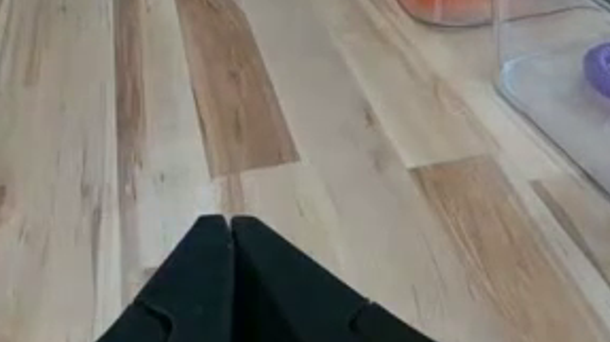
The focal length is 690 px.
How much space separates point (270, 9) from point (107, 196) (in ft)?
0.645

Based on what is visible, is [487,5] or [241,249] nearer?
[241,249]

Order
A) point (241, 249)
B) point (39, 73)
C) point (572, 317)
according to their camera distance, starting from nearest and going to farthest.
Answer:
point (241, 249) → point (572, 317) → point (39, 73)

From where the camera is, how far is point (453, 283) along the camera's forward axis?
10.98 inches

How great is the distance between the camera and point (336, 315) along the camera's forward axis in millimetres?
75

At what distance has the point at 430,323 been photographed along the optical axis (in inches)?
10.46

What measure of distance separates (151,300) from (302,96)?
312mm

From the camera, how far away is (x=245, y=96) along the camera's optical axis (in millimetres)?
385

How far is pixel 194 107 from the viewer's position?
0.379 metres

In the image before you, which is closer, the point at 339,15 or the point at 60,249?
the point at 60,249

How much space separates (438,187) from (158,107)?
0.158 m

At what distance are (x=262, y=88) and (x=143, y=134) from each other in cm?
7.3

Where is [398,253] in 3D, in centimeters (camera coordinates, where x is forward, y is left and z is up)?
(29.1, -3.5, -3.3)

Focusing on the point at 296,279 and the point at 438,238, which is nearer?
the point at 296,279

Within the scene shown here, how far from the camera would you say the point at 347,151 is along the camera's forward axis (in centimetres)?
34.2

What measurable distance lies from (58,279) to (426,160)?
0.175m

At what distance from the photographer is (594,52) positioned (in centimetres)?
36.1

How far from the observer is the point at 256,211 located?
1.028 ft

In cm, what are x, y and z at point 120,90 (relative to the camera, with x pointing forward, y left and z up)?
(39.7, 11.0, 4.8)

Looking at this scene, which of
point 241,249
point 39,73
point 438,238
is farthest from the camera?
point 39,73

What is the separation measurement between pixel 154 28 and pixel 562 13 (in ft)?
0.803

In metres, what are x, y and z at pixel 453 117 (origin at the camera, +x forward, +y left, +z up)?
(0.358, -0.071, 0.027)

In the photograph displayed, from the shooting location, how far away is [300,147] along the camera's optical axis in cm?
34.7
